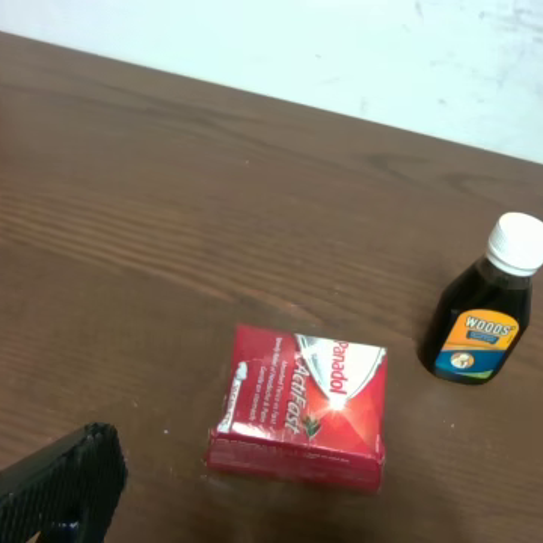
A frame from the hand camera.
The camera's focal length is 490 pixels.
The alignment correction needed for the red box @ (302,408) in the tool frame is 1.9 centimeters to the left and 9.2 centimeters down.
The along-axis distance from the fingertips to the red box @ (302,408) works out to 11.4 centimeters.
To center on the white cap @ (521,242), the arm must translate right.
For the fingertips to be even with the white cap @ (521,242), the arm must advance 16.0 centimeters.
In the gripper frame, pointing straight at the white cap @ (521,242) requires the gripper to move down.
